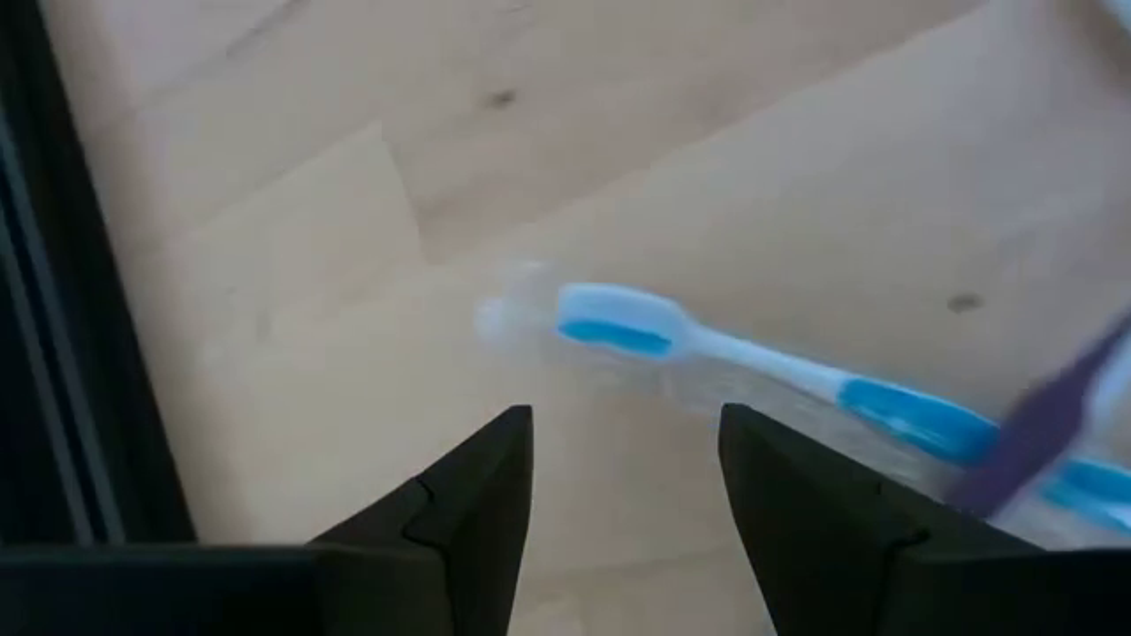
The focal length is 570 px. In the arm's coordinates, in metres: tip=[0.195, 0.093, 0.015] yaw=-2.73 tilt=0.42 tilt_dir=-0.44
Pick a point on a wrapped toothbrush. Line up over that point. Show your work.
Wrapped toothbrush: pixel (760, 370)
Spot straight below the gripper: (648, 397)
Gap right in the image ≈ 0.025 m
Gap up in the image ≈ 0.008 m
Image right, in the arm's axes = (cos(yaw), sin(yaw)) = (cos(-2.73), sin(-2.73)) = (-0.916, -0.400)
Image up, in the arm's axes = (-sin(yaw), cos(yaw)) = (0.400, -0.916)
Move = gap right × image right + gap up × image up = 0.025 × (-0.916, -0.400) + 0.008 × (0.400, -0.916) = (-0.020, -0.017) m
Goal = tip + move = (0.195, 0.093) + (-0.020, -0.017) = (0.175, 0.076) m
Distance to move = √((-0.020)² + (-0.017)²) = 0.026 m
Lined up already (within 0.02 m)? 0.026 ≥ 0.02, so no
